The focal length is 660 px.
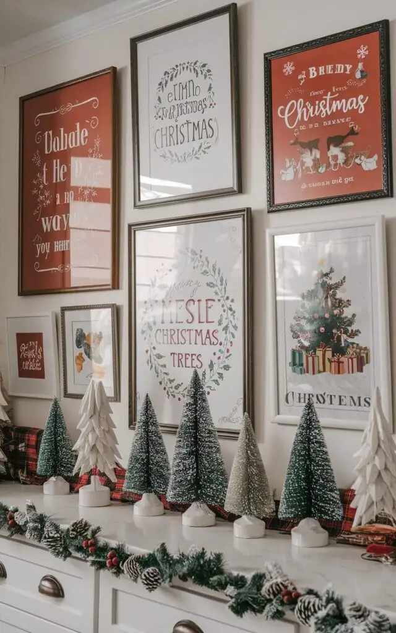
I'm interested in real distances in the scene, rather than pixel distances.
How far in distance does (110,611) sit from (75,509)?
410 mm

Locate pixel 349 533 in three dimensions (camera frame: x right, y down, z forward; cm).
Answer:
(39, 55, 167)

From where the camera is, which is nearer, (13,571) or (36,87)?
(13,571)

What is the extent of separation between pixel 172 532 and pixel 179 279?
0.78 metres

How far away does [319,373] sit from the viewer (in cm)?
180

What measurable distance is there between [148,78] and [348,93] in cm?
75

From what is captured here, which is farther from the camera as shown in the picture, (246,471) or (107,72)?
(107,72)

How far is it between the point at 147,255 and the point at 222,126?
1.60 feet

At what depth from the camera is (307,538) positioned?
5.34 ft

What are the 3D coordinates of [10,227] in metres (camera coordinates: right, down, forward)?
(-0.77, -0.37, 2.69)

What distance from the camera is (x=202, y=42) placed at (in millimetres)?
2080

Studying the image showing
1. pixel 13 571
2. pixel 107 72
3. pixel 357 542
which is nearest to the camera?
pixel 357 542

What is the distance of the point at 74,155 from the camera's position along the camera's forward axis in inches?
96.5

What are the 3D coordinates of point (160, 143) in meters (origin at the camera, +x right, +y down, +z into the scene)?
(-0.12, -0.58, 2.19)

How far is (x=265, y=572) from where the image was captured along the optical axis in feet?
4.55

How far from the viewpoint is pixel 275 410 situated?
1.88 m

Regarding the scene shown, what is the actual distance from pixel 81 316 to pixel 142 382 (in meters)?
0.38

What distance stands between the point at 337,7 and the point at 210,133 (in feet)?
1.67

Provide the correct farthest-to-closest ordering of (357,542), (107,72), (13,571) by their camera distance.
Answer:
(107,72)
(13,571)
(357,542)

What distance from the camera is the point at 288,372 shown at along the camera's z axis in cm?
186

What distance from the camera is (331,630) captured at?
122 centimetres

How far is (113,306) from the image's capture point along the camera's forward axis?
7.50ft
